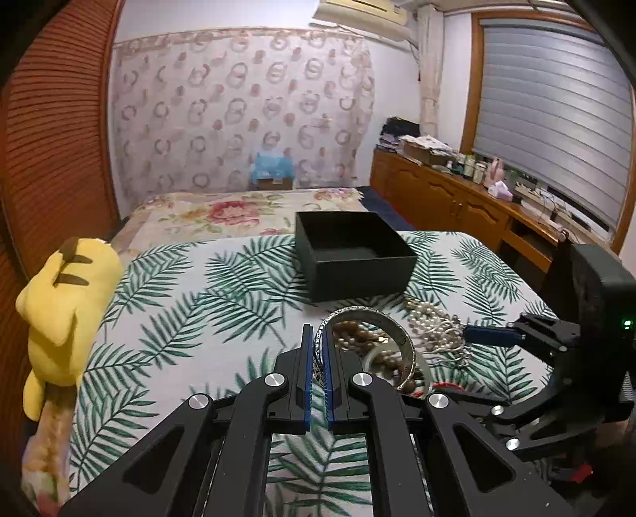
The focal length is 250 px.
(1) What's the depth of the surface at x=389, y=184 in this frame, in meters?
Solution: It's 2.047 m away.
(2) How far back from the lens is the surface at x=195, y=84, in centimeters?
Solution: Looks like 133.4 cm.
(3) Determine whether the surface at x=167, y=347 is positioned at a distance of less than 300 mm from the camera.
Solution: yes
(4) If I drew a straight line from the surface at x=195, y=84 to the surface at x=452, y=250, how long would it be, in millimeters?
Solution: It comes to 2100 mm.
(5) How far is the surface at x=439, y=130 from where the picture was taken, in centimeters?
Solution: Estimated at 177.4 cm.
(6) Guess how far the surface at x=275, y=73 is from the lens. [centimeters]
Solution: About 150.9 cm.
